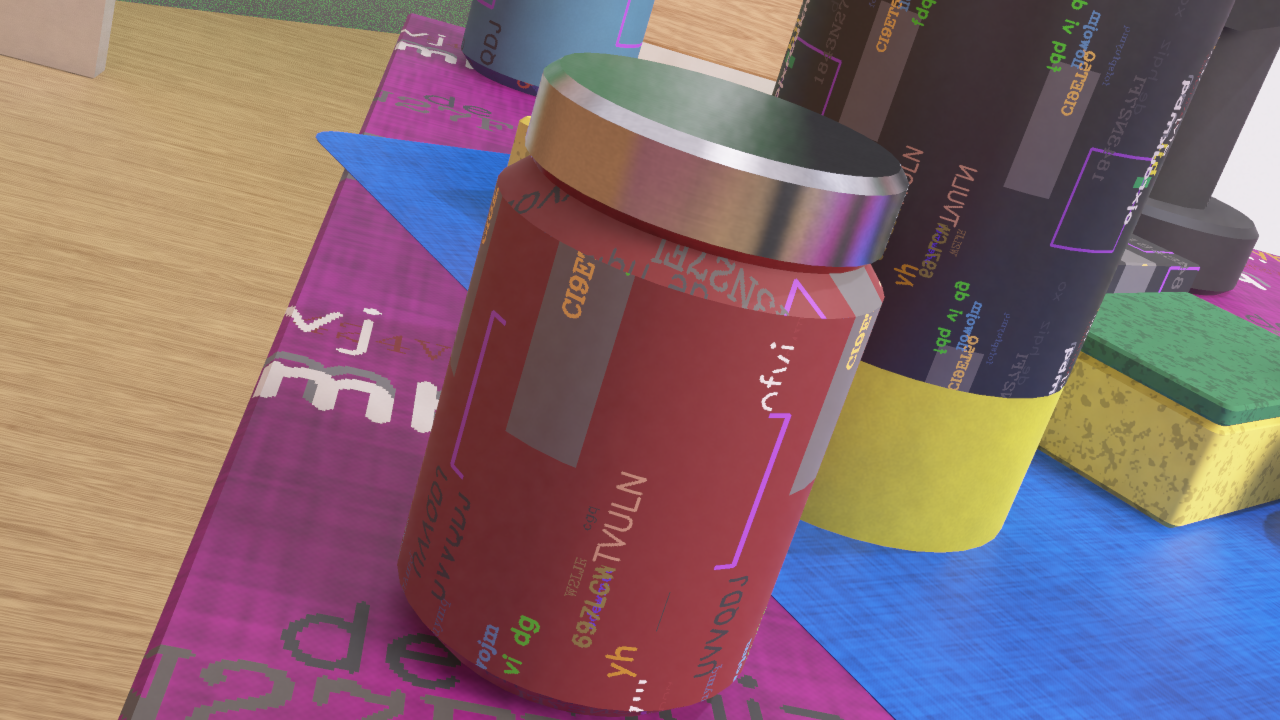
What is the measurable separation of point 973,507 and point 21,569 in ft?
4.457

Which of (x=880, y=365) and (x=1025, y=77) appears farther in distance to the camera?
(x=880, y=365)

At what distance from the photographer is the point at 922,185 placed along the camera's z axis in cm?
28.5

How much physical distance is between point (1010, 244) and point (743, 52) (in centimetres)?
205.7

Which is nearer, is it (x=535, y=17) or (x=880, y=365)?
(x=880, y=365)

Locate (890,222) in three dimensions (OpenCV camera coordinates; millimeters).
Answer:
(37, -20, 207)

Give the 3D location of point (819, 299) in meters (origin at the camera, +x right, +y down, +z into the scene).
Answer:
(0.026, -0.009, 0.200)

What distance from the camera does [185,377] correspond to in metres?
1.949

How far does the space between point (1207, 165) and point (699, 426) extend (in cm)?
54.3

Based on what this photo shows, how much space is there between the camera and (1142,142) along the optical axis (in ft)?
0.944

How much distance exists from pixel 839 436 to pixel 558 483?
115 mm

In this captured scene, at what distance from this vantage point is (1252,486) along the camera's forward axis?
39.6cm

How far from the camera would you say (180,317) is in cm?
212.2

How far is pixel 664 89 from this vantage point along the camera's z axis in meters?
0.214

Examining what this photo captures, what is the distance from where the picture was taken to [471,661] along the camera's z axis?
8.58 inches

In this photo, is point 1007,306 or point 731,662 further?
point 1007,306

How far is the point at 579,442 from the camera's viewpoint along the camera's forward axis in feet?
0.660
